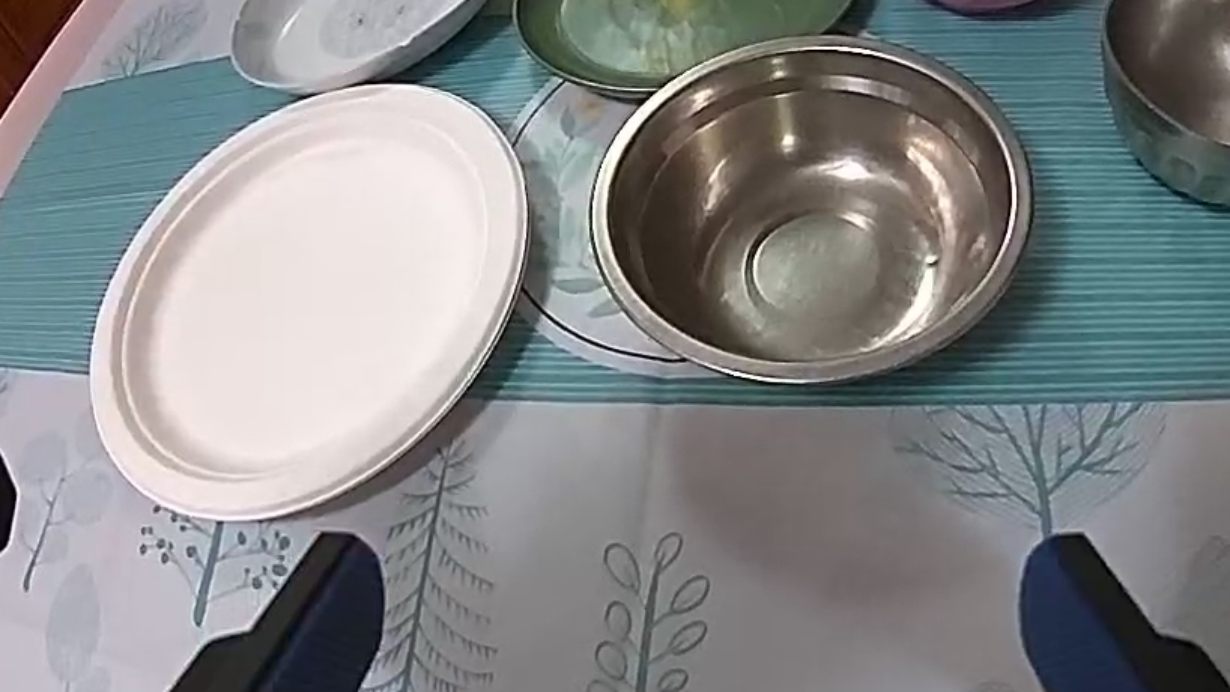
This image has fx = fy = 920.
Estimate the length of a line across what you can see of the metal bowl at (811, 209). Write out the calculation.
True size ≈ 14.9 cm
Edge pixels: (593, 211), (1030, 211)
Size in the image = 1030 - 593 = 437 px
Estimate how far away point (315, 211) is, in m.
0.411
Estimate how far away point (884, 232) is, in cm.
35.2
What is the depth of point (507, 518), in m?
0.314
